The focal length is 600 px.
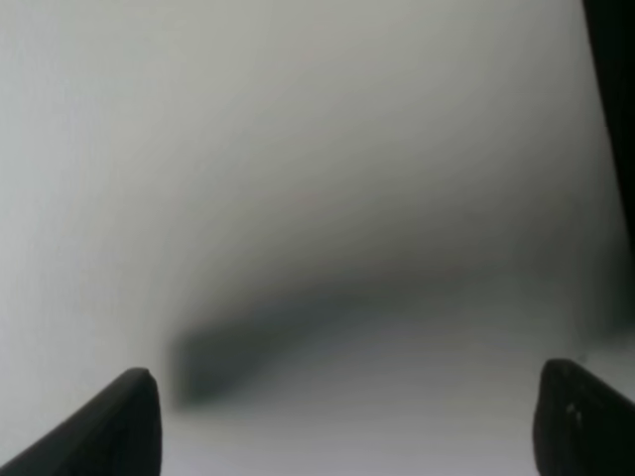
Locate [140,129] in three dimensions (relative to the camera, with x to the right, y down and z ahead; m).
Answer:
(-0.035, -0.021, 0.121)

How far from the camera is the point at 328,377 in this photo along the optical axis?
139 millimetres

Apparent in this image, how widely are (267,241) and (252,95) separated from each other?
0.099ft

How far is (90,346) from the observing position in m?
0.132

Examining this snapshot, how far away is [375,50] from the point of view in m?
0.117

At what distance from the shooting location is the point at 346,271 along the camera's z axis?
131mm

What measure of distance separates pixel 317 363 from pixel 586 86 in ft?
0.269

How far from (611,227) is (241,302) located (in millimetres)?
82

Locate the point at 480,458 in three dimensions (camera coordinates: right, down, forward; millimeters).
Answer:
(40, 55, 149)

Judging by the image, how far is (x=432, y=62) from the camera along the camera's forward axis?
0.389 feet

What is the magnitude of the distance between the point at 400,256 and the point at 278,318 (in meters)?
0.030

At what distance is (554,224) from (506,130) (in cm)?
2.4

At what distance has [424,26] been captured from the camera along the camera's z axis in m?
0.116

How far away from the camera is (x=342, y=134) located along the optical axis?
12.3 centimetres

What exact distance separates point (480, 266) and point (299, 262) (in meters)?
0.040

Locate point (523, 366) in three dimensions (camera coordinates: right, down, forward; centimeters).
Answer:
(4.8, 3.1, 14.2)

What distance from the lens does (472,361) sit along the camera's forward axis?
14.1 centimetres

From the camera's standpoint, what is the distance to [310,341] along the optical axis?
13.6 centimetres
